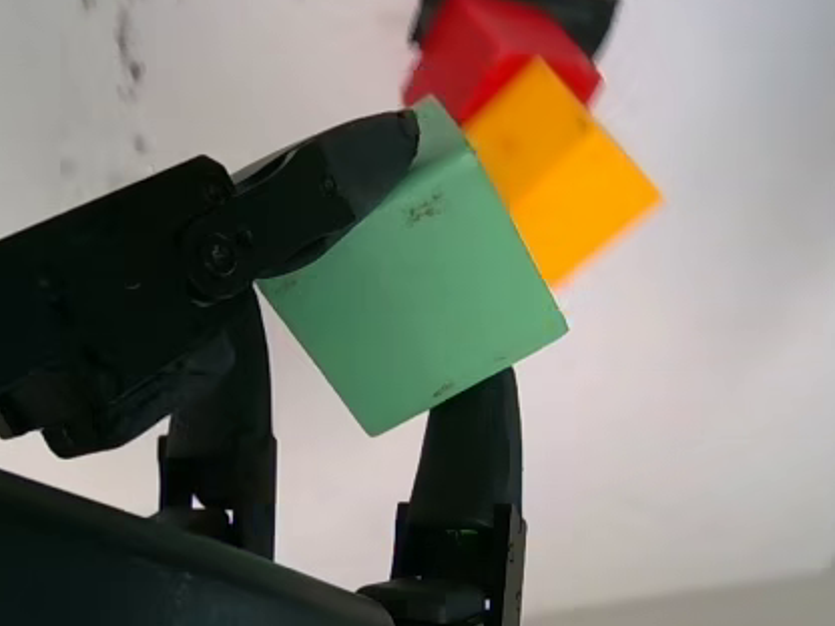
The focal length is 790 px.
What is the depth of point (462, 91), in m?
0.27
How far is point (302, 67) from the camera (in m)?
0.30
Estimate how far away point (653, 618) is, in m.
0.82
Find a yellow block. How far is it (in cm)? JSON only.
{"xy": [569, 185], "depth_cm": 24.2}
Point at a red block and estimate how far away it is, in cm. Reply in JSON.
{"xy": [484, 37], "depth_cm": 26.5}
